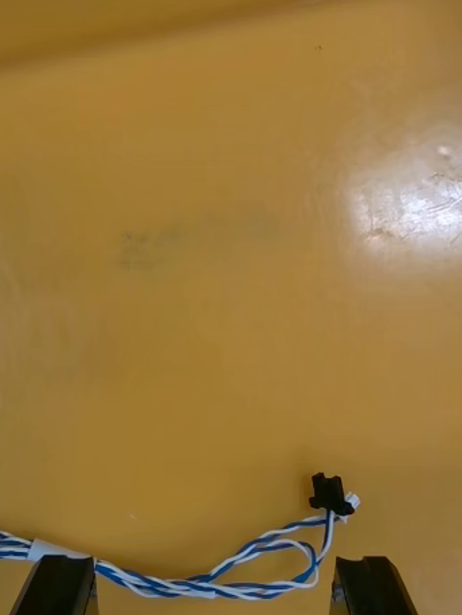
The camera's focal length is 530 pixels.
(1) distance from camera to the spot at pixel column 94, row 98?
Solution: About 16.0cm
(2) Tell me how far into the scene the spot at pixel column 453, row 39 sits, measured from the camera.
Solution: About 16.7cm
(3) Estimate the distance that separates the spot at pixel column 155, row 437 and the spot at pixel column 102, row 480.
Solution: About 2.0cm
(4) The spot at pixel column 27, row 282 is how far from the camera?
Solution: About 15.7cm
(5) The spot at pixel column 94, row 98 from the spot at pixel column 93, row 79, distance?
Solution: About 0.6cm
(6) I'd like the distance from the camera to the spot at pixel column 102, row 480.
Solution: About 15.7cm
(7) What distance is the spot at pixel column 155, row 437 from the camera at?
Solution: About 15.8cm
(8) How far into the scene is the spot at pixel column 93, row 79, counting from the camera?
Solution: About 16.0cm
